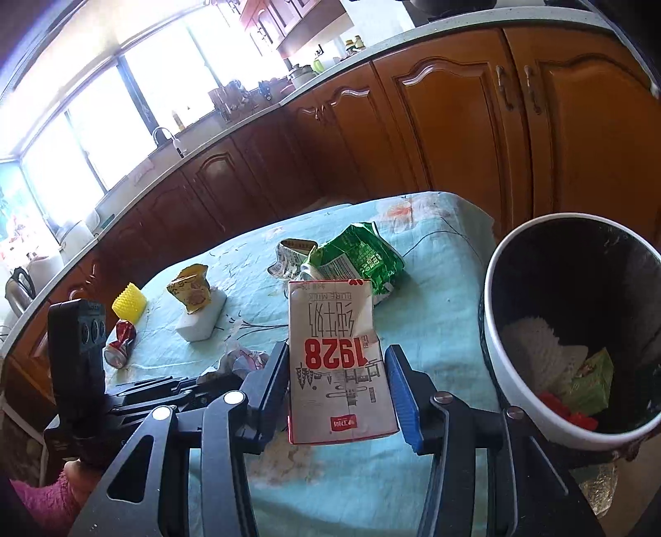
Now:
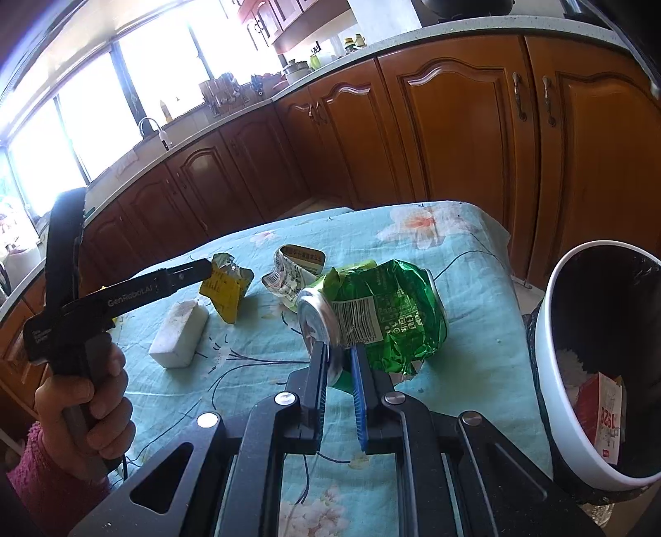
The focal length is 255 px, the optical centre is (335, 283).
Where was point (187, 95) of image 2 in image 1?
[197, 103]
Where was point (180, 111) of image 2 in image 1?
[192, 119]
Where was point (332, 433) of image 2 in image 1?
hidden
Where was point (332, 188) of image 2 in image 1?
[343, 186]
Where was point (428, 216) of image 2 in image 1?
[407, 206]
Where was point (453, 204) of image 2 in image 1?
[432, 194]
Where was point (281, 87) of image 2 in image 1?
[288, 92]
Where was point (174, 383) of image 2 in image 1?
[195, 353]
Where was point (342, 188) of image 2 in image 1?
[352, 186]
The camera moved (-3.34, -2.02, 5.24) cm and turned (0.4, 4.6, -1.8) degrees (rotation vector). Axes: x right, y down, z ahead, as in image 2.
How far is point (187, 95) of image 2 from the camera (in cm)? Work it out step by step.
In image 1: (197, 103)
Lens distortion: too large to triangulate
Estimated depth ≈ 127.3 cm
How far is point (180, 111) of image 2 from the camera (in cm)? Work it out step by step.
In image 1: (192, 119)
Lens distortion: too large to triangulate
Estimated depth ≈ 129.4 cm
